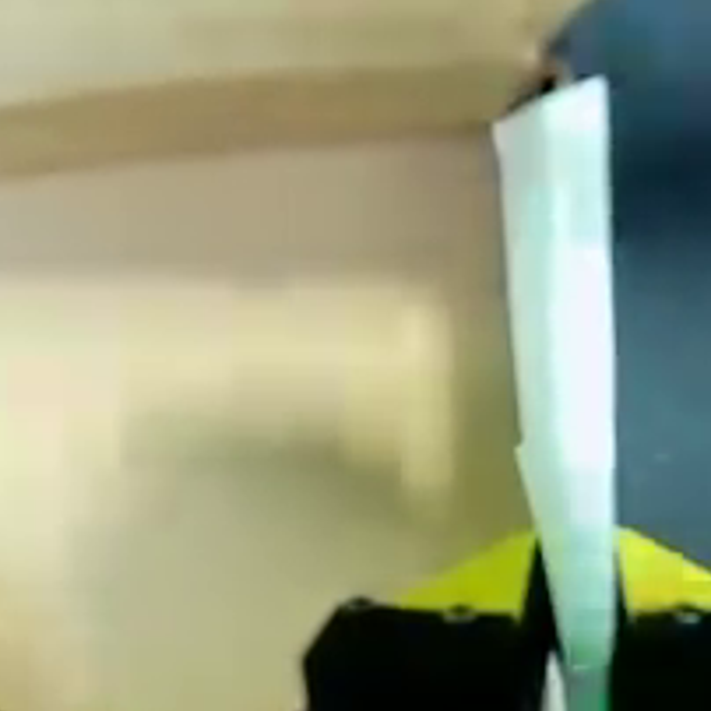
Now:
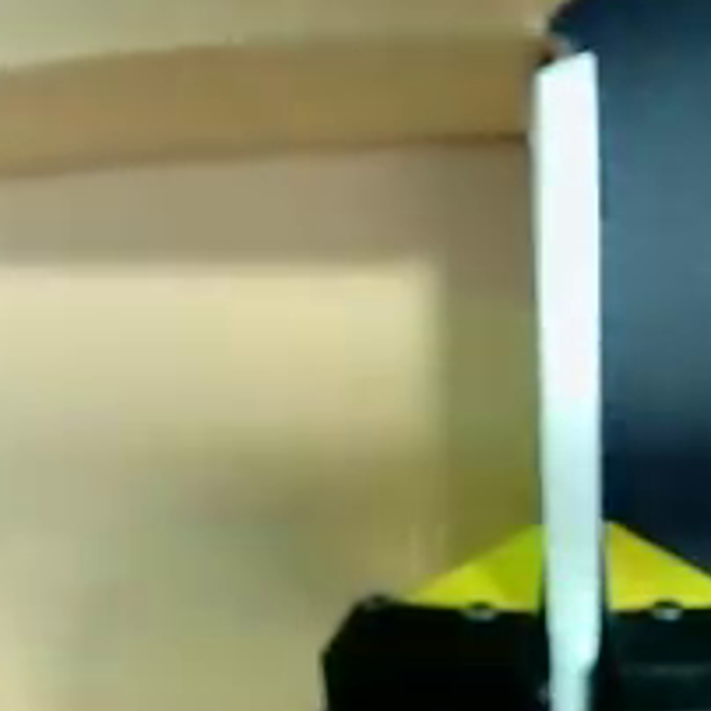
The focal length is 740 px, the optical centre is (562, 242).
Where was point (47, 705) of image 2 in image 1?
[106, 682]
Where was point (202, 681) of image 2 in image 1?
[265, 658]
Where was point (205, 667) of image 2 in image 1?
[268, 645]
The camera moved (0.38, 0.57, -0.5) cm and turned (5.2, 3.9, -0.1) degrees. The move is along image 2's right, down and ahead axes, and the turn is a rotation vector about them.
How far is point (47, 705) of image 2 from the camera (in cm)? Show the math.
In image 1: (106, 682)
Lens distortion: too large to triangulate
Estimated depth ≈ 10.3 cm
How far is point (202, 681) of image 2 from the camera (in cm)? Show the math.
In image 1: (265, 658)
Lens distortion: too large to triangulate
Estimated depth ≈ 10.4 cm
